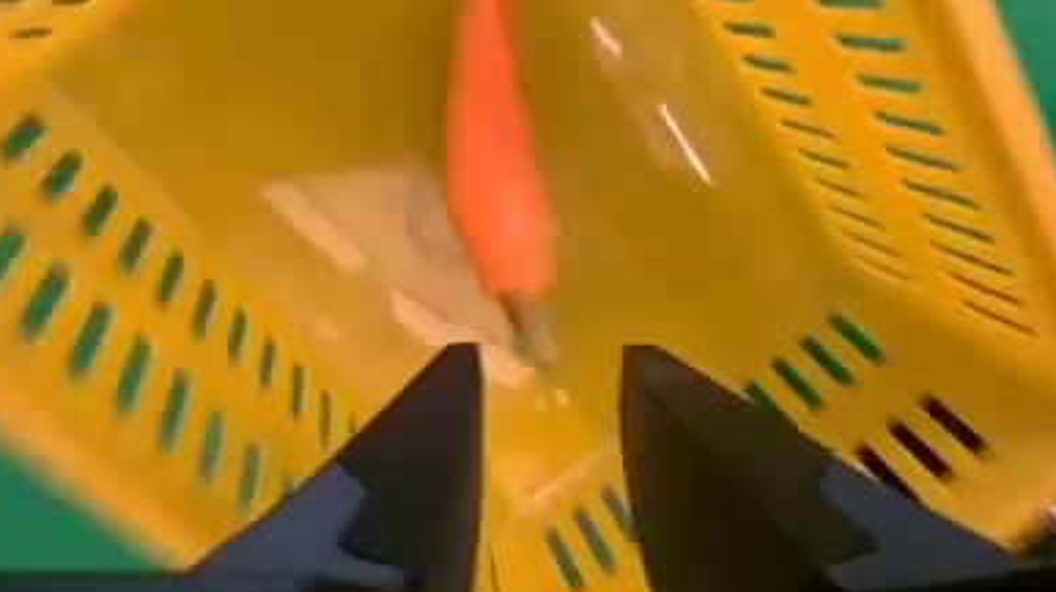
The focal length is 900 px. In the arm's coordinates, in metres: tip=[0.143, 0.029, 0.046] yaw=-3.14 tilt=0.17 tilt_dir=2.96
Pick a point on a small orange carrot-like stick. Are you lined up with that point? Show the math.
Small orange carrot-like stick: pixel (500, 209)
Where the gripper would land: (506, 258)
Error right in the picture ≈ -0.001 m
Error up in the picture ≈ 0.008 m
Picture right, in the arm's axes = (cos(yaw), sin(yaw)) = (cos(-3.14), sin(-3.14)) = (-1.000, -0.002)
Picture up, in the arm's axes = (-sin(yaw), cos(yaw)) = (0.002, -1.000)
Move = error right · picture right + error up · picture up = -0.001 · (-1.000, -0.002) + 0.008 · (0.002, -1.000) = (0.001, -0.008) m
Goal = tip + move = (0.143, 0.029) + (0.001, -0.008) = (0.144, 0.021) m
Length of the move = √(0.001² + (-0.008)²) = 0.008 m
Lined up (within 0.02 m)? 0.008 < 0.02, so yes
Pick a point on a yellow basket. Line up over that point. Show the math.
Yellow basket: pixel (67, 160)
Where the gripper would land: (506, 258)
Error right in the picture ≈ -0.067 m
Error up in the picture ≈ 0.019 m
Picture right, in the arm's axes = (cos(yaw), sin(yaw)) = (cos(-3.14), sin(-3.14)) = (-1.000, -0.002)
Picture up, in the arm's axes = (-sin(yaw), cos(yaw)) = (0.002, -1.000)
Move = error right · picture right + error up · picture up = -0.067 · (-1.000, -0.002) + 0.019 · (0.002, -1.000) = (0.067, -0.019) m
Goal = tip + move = (0.143, 0.029) + (0.067, -0.019) = (0.210, 0.010) m
Length of the move = √(0.067² + (-0.019)²) = 0.070 m
Already lined up (within 0.02 m)? 0.070 ≥ 0.02, so no
